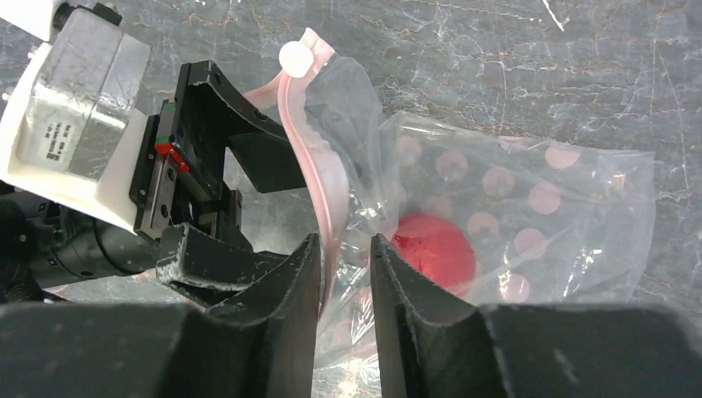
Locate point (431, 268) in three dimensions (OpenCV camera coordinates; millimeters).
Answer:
(53, 44, 230)

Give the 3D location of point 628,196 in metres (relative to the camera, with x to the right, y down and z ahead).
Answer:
(0.233, -0.003, 0.296)

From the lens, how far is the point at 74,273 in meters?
0.183

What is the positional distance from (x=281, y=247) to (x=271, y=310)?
238 millimetres

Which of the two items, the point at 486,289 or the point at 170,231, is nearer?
the point at 170,231

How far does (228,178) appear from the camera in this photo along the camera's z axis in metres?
0.308

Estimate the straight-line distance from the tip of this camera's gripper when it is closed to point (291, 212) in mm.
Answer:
164

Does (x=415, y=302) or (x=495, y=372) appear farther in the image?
(x=415, y=302)

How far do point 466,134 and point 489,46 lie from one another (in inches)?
3.01

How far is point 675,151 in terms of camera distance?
0.294m

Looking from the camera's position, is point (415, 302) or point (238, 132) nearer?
point (415, 302)

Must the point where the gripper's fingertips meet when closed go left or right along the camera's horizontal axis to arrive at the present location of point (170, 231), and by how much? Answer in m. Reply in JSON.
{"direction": "left", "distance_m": 0.067}

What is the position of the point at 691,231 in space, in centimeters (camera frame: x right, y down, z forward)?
(28.4, 2.6, 29.4)

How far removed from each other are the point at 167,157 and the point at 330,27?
20.2 cm

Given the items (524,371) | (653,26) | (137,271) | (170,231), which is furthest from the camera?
(653,26)

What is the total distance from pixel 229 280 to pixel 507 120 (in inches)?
10.11

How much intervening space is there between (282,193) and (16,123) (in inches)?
8.16

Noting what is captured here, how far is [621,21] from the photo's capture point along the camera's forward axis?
29.5 centimetres

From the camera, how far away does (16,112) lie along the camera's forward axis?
10.3 cm

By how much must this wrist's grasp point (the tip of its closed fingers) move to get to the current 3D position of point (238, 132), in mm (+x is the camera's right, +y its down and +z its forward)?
(-63, -56, 59)

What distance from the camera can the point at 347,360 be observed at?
29.8 cm

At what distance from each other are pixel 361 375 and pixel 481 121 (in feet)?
0.781

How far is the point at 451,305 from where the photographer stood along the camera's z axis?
76 mm

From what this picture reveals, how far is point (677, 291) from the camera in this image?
0.295 m

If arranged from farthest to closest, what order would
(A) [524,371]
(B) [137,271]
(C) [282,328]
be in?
(B) [137,271] > (C) [282,328] > (A) [524,371]

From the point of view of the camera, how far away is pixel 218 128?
0.674 feet

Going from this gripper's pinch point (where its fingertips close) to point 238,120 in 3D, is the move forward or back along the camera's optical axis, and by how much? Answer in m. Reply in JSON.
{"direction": "forward", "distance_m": 0.052}
